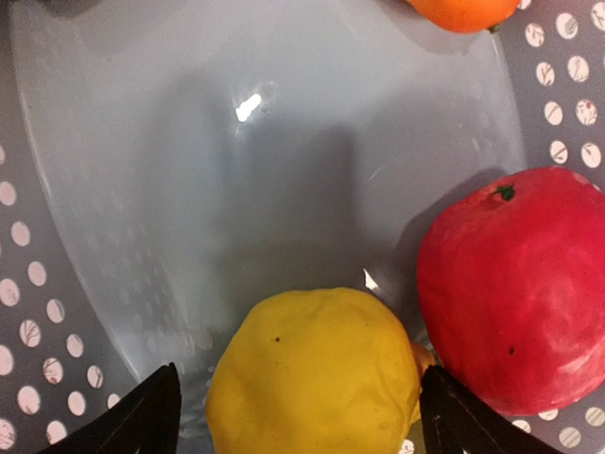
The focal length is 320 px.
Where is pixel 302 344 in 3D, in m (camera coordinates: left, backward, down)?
(-0.001, -0.075, 0.030)

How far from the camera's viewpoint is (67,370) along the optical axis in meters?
0.084

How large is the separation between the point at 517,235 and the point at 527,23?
0.267 ft

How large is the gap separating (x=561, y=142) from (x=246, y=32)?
120mm

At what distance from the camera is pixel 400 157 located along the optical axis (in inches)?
4.31

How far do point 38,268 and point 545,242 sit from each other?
155 mm

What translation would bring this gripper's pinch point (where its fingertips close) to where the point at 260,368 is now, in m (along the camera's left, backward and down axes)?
(0.010, 0.018, -0.015)

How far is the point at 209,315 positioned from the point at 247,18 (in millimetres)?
109

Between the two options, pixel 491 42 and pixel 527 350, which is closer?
pixel 527 350

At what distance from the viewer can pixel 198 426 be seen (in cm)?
12.9

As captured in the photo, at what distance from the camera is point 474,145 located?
111 mm

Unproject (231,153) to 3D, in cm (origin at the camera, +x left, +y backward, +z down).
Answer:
(2.3, -10.4, -2.3)

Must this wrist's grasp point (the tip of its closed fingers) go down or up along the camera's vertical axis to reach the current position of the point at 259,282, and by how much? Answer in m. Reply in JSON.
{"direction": "up", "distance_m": 0.030}

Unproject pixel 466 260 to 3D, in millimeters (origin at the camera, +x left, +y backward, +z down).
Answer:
(-46, -80, 10)

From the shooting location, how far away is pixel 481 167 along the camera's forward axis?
113 millimetres

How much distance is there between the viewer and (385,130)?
10.7 centimetres

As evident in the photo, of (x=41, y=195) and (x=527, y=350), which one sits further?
(x=41, y=195)

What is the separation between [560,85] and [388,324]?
3.99 inches

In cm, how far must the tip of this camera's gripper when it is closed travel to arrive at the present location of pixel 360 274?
4.7

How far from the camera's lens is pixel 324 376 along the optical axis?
0.067 metres

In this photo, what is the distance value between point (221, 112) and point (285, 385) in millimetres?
84

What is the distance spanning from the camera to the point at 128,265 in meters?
0.110

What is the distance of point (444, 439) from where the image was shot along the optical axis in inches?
2.95

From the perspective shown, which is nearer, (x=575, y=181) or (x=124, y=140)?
(x=575, y=181)

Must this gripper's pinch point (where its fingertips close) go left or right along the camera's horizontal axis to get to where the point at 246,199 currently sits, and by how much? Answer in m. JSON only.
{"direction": "left", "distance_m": 0.018}
